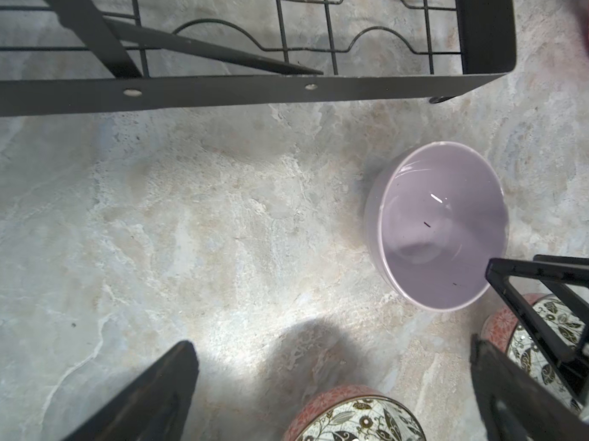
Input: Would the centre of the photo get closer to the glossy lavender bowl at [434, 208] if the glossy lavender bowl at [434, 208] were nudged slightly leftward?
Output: yes
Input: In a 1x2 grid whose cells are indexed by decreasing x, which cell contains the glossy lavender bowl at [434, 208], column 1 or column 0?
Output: column 0
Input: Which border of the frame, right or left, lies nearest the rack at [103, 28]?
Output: left
